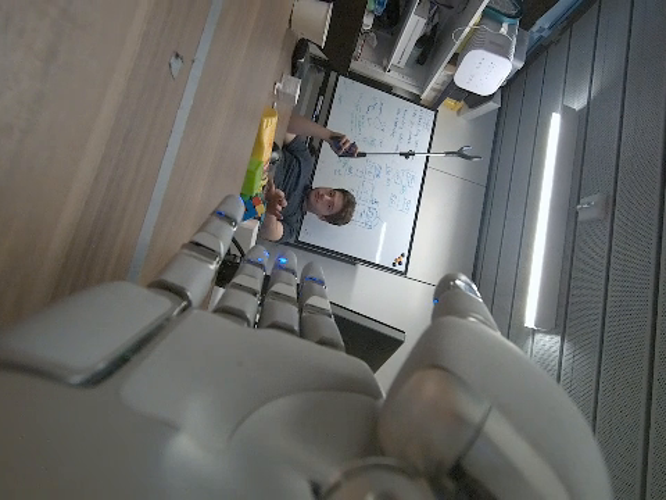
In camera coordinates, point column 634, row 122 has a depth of 147 cm.
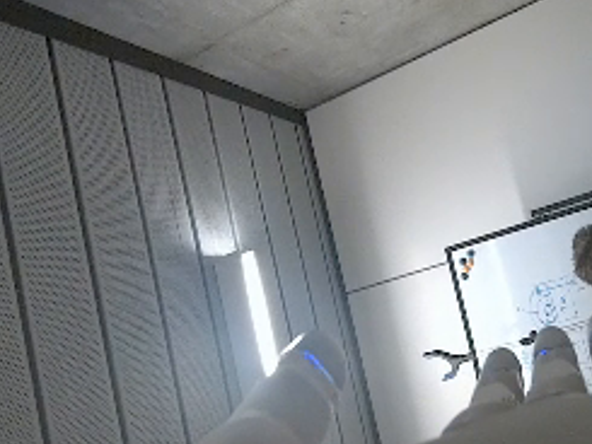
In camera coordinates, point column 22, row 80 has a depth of 167 cm.
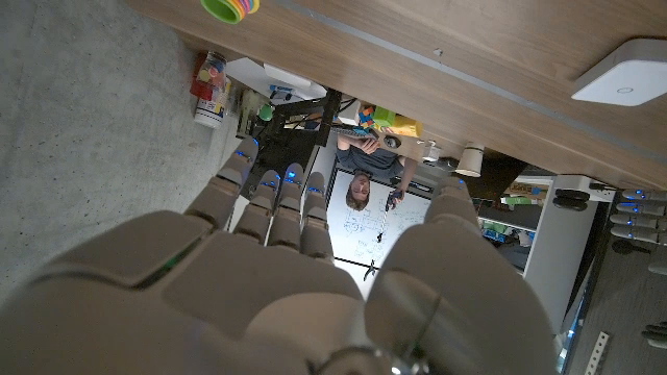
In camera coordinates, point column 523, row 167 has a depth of 80 cm.
